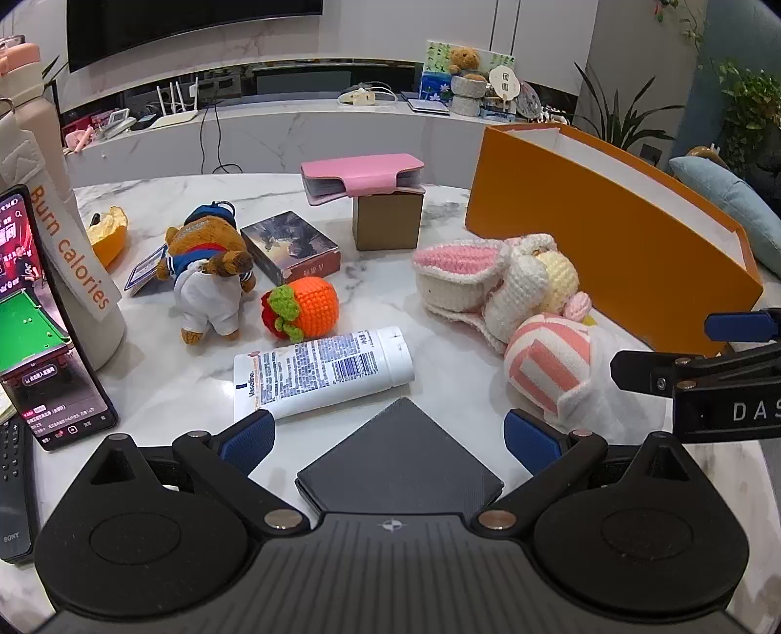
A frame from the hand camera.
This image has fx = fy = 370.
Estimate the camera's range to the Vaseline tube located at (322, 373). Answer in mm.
208 millimeters
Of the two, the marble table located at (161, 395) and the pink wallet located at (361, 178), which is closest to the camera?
the marble table
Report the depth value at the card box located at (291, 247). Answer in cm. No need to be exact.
29 centimeters
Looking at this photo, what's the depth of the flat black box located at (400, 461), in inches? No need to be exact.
7 inches
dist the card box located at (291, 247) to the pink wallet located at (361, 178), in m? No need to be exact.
0.08 meters
